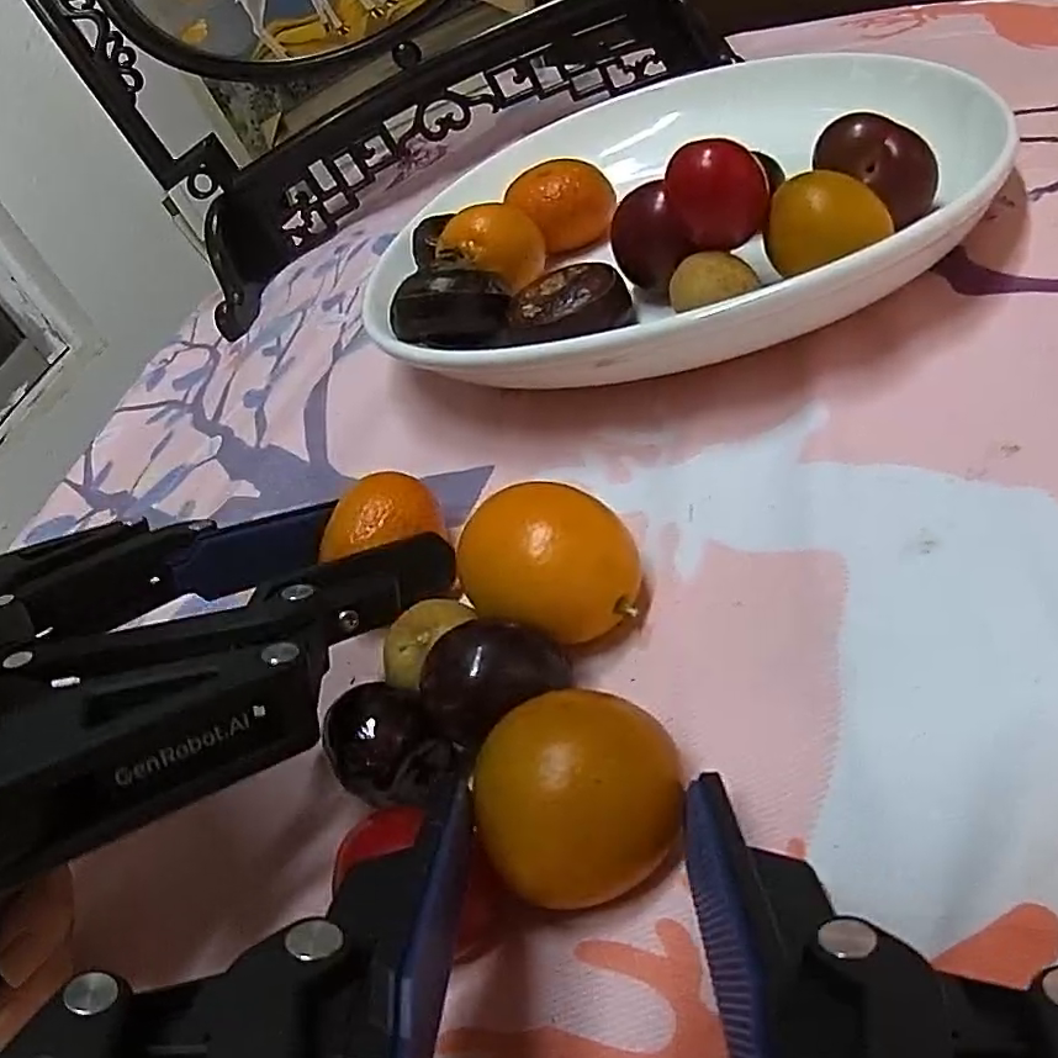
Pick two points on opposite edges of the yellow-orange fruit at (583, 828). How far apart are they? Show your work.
Physical size ≈ 3.7 cm
Edge pixels: (568, 688), (592, 908)
Size in pixels = √((592 - 568)² + (908 - 688)²) = 221 px
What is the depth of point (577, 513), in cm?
15.8
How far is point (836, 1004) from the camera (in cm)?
7.0
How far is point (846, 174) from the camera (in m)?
0.191
